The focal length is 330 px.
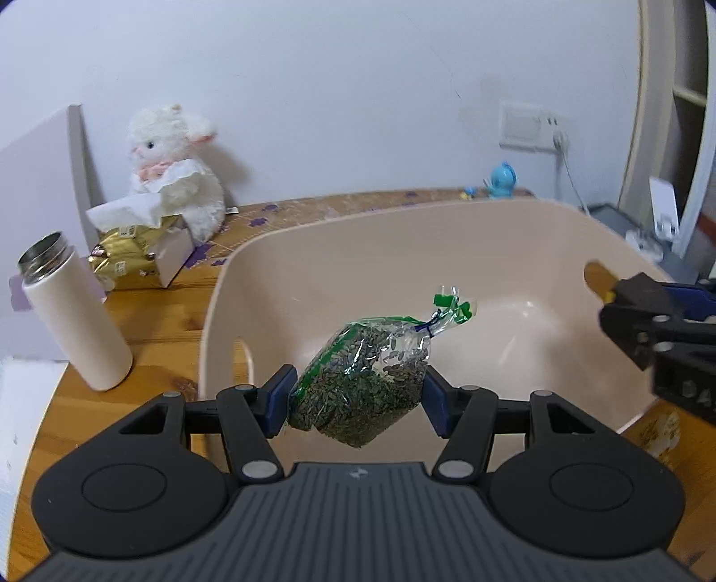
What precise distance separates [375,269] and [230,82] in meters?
0.426

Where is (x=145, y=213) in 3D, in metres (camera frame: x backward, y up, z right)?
(-0.367, 0.104, -0.281)

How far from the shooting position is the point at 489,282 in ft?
1.006

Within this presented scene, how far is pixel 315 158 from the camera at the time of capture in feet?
1.777

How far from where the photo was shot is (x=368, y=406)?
0.124 meters

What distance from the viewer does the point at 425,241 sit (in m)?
0.266

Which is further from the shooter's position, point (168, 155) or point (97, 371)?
point (168, 155)

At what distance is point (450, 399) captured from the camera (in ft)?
0.340

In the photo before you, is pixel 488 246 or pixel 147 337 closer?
pixel 488 246

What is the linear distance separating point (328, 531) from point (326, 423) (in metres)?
0.083

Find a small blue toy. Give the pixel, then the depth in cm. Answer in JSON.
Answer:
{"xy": [501, 181], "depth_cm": 52.0}

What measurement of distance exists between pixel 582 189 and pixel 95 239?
1035 millimetres

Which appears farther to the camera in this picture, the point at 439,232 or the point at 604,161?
the point at 604,161

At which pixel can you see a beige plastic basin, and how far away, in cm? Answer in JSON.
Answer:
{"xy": [313, 251], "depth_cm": 24.5}

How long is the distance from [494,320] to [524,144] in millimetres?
441

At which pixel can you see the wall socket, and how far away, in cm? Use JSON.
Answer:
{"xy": [533, 130], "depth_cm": 53.3}

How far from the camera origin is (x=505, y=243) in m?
0.285

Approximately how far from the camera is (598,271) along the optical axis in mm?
238

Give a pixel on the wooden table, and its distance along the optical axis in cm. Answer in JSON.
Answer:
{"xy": [148, 314], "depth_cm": 35.0}

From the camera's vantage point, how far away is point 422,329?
13.7 cm

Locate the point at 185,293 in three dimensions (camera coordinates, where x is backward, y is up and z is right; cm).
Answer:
(-37.6, -0.2, -21.6)

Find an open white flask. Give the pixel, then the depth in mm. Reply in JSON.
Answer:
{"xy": [72, 314], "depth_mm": 205}

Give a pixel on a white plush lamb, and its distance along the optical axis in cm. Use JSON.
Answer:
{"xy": [179, 179], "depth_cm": 40.3}
